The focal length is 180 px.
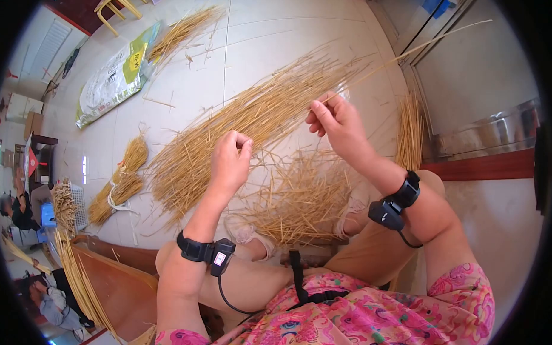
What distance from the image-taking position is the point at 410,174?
0.731 feet

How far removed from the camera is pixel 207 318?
0.562 m

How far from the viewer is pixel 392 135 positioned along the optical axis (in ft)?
2.230

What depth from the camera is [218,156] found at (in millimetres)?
292

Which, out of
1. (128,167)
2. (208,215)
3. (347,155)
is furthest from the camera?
(128,167)

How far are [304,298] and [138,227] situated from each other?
35.12 inches

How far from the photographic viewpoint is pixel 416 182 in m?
0.221

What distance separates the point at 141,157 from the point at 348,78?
1041mm

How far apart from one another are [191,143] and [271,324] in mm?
712

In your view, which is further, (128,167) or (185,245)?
(128,167)

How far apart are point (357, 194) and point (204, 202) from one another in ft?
1.900

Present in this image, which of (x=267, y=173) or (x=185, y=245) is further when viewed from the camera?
(x=267, y=173)

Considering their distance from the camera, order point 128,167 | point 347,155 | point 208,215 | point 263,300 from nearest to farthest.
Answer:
point 347,155
point 208,215
point 263,300
point 128,167

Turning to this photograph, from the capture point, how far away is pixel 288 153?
0.713 metres

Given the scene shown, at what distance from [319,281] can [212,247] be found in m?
0.248

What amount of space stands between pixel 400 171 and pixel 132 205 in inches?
43.38

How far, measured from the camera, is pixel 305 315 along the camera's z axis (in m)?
0.224

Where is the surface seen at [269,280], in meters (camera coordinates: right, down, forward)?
(-0.015, 0.274, 0.408)

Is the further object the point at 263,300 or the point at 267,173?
the point at 267,173

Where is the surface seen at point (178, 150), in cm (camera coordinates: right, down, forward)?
(-42.7, -9.6, 72.6)

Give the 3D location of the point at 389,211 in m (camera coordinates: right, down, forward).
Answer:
(0.175, 0.062, 0.241)

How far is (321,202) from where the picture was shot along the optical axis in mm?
675

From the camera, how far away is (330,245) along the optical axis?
2.216ft
